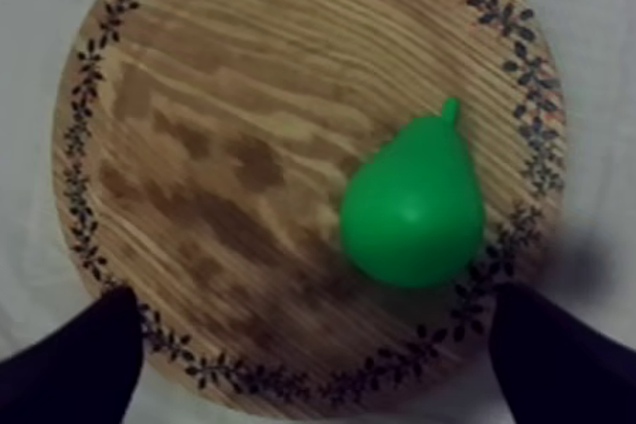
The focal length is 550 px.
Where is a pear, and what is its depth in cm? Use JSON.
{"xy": [411, 210], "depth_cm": 23.1}
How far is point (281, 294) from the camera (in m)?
0.316
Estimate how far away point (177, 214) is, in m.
0.341
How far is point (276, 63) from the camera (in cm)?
32.1
